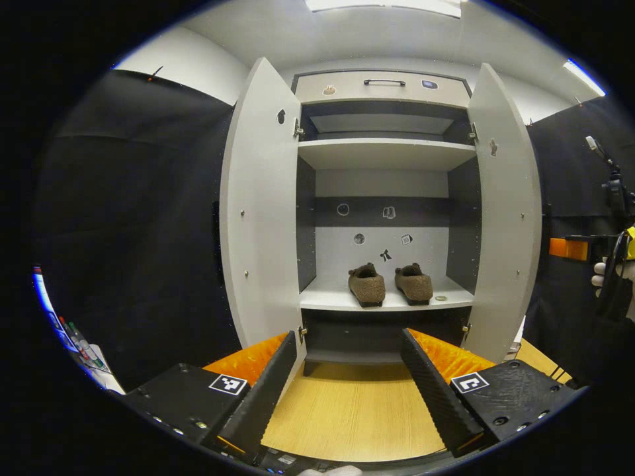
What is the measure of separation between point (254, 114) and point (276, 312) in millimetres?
428

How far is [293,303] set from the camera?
0.500 metres

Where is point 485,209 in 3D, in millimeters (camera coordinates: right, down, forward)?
(398, -82, 387)

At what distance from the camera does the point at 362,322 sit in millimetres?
688

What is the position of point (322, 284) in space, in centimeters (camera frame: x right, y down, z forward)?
(1.4, 17.9, 69.9)

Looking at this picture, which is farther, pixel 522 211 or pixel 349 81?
pixel 349 81

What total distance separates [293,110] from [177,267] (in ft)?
2.783

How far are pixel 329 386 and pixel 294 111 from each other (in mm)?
912

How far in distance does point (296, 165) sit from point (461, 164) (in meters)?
0.498

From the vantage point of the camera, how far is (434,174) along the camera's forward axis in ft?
2.235

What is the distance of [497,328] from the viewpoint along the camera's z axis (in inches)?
10.75

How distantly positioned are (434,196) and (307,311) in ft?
2.113

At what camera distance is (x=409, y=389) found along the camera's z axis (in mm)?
447

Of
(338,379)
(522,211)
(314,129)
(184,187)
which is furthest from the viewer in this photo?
(184,187)

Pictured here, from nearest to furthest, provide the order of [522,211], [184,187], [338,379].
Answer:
[522,211] < [338,379] < [184,187]

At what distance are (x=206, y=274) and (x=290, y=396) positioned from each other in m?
0.766

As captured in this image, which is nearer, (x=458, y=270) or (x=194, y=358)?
(x=458, y=270)

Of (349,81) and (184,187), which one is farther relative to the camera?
(184,187)

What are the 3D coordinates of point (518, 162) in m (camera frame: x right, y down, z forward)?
(0.355, -0.163, 0.225)

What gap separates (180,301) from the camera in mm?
797

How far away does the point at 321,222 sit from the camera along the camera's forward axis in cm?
78.1

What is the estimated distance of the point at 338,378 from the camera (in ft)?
1.811

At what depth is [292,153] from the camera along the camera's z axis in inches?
18.88
